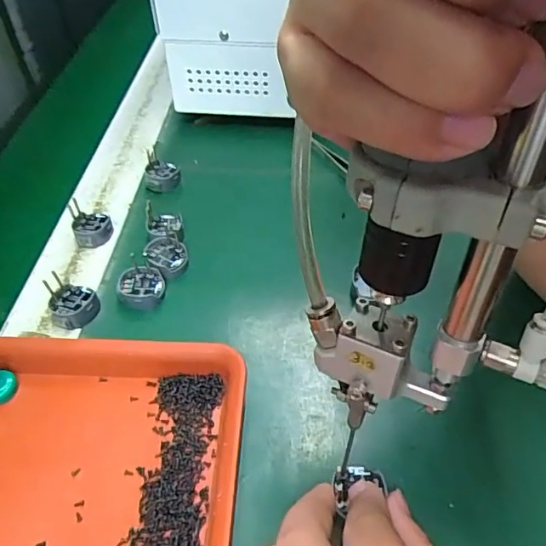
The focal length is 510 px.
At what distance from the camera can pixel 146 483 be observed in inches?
9.54

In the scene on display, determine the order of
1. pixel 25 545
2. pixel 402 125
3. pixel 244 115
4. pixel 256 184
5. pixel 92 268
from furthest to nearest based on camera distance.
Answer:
pixel 244 115 → pixel 256 184 → pixel 92 268 → pixel 25 545 → pixel 402 125

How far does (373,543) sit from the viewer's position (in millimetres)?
172

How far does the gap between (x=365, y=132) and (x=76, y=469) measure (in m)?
0.216

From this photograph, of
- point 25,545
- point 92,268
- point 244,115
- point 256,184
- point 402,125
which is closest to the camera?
point 402,125

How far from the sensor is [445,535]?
0.751ft

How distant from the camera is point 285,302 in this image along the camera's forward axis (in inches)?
12.64

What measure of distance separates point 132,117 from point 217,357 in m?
0.294

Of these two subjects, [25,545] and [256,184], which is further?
[256,184]

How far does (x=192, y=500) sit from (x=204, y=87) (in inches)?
12.93

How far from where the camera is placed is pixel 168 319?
1.035 feet

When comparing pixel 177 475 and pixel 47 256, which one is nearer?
pixel 177 475

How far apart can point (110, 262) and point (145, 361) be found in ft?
0.315

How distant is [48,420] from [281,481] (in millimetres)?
125

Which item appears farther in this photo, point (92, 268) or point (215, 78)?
point (215, 78)

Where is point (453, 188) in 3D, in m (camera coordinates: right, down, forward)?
(0.045, -0.021, 0.126)

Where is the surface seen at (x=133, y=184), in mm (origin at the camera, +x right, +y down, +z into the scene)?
(-112, -71, 409)

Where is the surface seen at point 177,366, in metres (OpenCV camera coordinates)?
(-0.052, 0.050, 0.276)

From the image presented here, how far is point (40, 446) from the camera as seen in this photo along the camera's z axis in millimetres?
257

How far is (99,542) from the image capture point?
0.226 metres

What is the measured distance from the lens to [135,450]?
0.254 metres

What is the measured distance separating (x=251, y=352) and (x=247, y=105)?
237mm

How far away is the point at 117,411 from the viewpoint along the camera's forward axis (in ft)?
0.883
